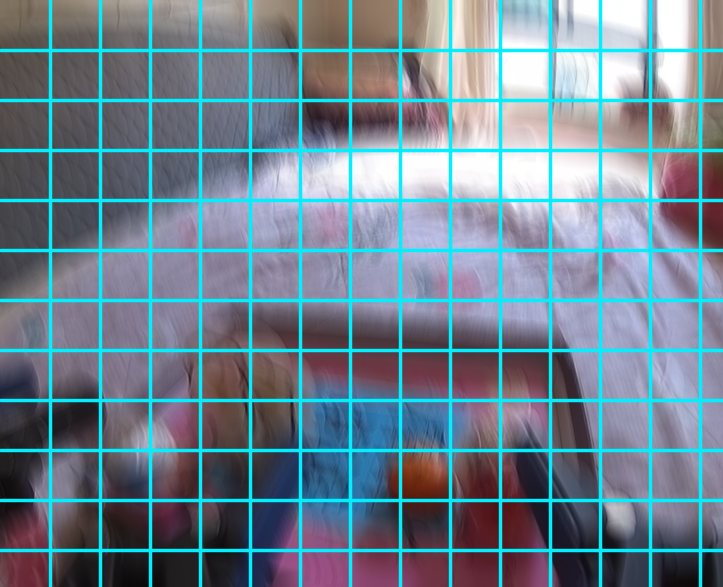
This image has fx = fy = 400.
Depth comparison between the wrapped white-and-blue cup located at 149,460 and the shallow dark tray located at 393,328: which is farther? The shallow dark tray
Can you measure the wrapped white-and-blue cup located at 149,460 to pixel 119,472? 19 mm
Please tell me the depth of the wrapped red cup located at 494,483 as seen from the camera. 161 mm
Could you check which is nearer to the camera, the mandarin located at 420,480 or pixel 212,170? The mandarin located at 420,480
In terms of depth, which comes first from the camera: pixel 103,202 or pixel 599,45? Pixel 103,202
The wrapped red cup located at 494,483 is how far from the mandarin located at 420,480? 42 mm
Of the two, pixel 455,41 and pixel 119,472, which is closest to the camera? Pixel 119,472
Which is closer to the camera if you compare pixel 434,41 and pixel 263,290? Pixel 263,290
